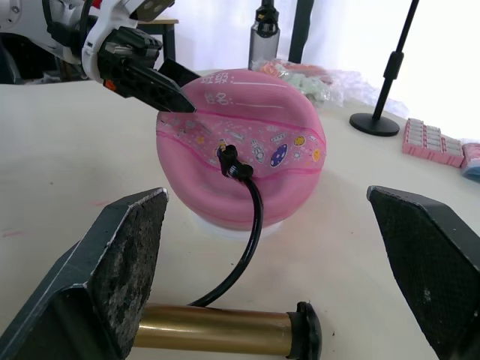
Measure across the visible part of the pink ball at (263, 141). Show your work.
Physical span ≈ 14.8 cm
Edge pixels: (166, 174), (320, 123)
Apparent span = √((320 - 166)² + (174 - 123)²) = 162 px
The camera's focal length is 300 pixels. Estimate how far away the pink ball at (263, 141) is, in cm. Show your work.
Depth = focal length × physical span / apparent span = 300 × 14.8 / 162 = 27.4 cm
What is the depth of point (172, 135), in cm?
28.6
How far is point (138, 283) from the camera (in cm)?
7.6
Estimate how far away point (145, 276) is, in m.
0.08
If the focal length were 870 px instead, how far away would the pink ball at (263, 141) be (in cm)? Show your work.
Depth = focal length × physical span / apparent span = 870 × 14.8 / 162 = 79.5 cm
